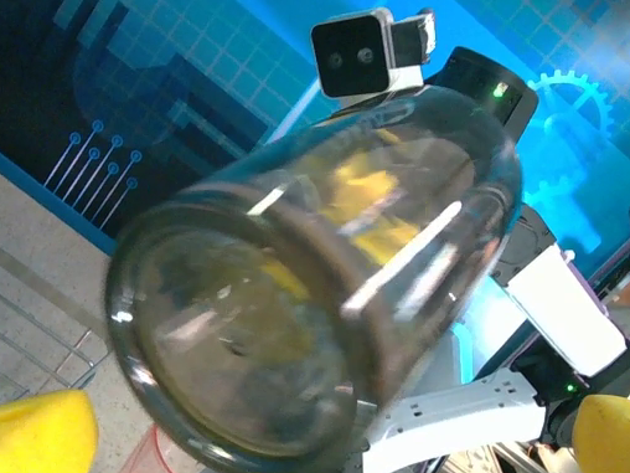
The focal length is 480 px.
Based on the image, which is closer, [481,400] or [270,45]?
[481,400]

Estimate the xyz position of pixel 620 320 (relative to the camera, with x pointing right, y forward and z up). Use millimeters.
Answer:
(301, 463, -83)

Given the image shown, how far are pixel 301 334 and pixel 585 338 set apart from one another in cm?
44.1

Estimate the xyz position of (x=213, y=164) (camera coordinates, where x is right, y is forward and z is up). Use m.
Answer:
(-0.155, 0.747, 0.110)

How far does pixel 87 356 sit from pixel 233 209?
532 mm

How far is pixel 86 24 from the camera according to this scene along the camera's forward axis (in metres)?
0.719

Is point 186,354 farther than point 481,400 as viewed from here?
No

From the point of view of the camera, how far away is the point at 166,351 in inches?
3.78

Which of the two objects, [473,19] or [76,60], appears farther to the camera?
[76,60]

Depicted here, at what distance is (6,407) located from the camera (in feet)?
0.277

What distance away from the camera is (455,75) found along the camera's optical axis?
321mm

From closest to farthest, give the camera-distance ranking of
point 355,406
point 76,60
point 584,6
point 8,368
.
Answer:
point 355,406, point 8,368, point 584,6, point 76,60

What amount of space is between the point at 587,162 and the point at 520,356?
1.143ft

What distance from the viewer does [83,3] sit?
713 mm

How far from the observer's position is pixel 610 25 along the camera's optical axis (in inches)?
25.76

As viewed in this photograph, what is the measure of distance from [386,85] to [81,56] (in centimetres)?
63.9

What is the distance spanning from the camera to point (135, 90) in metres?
0.733

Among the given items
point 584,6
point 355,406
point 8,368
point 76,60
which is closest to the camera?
point 355,406

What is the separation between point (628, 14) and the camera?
25.57 inches

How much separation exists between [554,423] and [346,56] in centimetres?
41.2

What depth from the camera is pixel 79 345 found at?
543 millimetres

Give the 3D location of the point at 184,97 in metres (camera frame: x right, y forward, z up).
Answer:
(-0.196, 0.729, 0.208)

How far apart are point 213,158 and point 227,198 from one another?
685 mm
